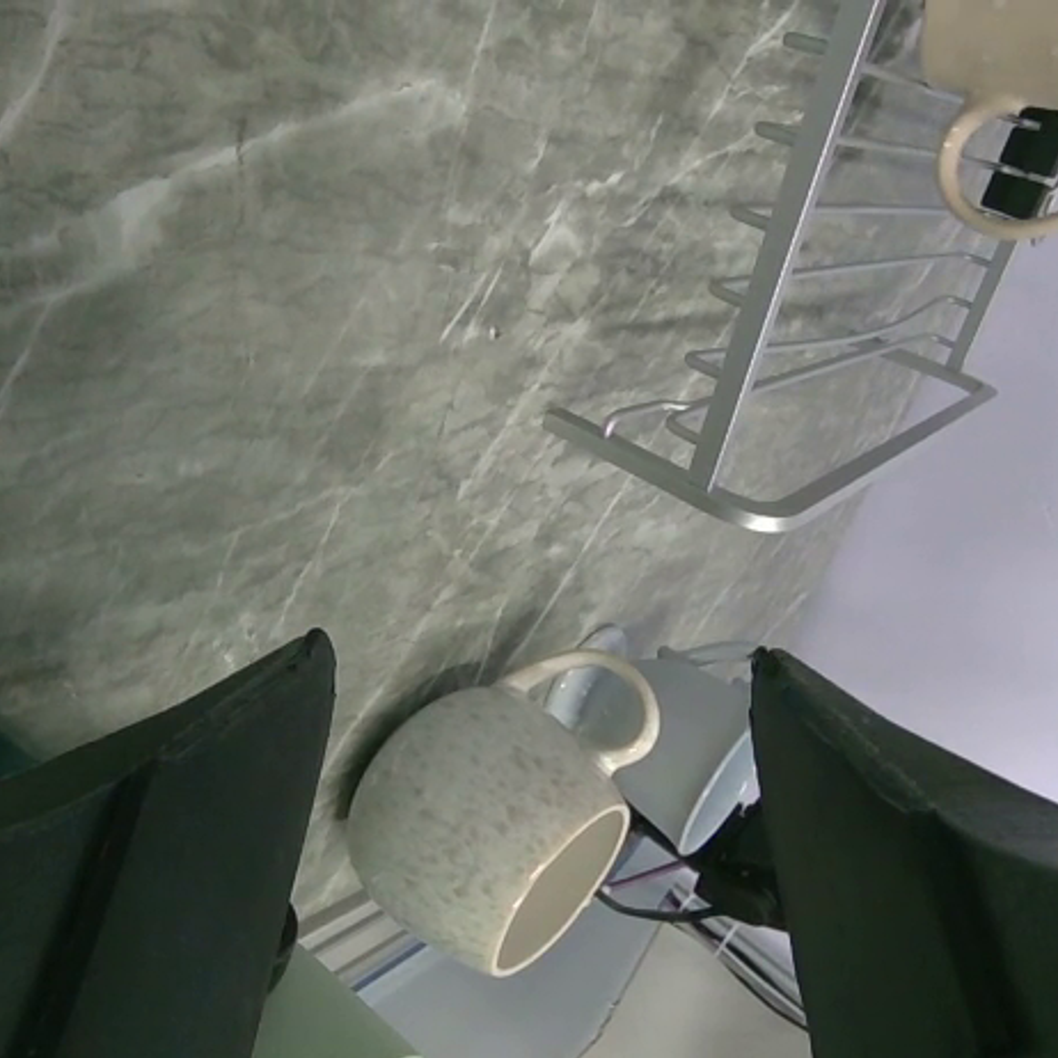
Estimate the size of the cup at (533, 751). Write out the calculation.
Actual size: about 12.6 cm
Endpoints: (412, 933), (599, 653)
Apparent size = sqrt((599 - 412)^2 + (933 - 653)^2) = 337 px
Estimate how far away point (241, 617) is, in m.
0.26
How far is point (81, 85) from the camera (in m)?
0.16
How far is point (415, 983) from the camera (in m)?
0.50
